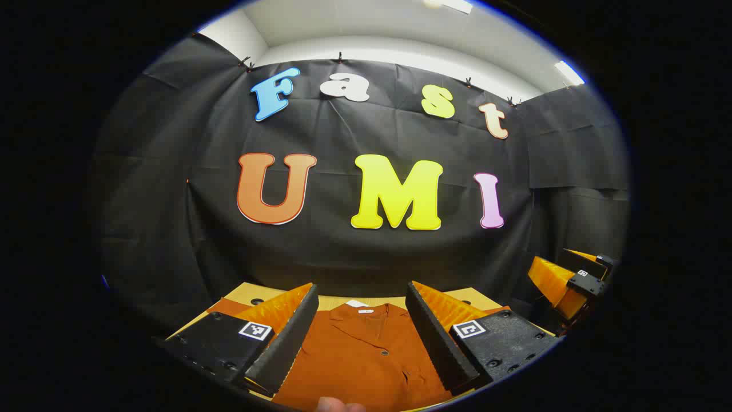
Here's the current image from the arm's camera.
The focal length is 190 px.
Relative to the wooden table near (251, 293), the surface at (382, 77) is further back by 11.8 centimetres.
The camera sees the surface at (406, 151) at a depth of 68.8 centimetres.
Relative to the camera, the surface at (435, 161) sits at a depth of 69.4 centimetres.
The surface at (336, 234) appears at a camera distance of 65.7 centimetres.
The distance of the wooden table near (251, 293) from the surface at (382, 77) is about 131.7 centimetres.
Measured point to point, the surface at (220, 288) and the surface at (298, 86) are 119.2 centimetres apart.
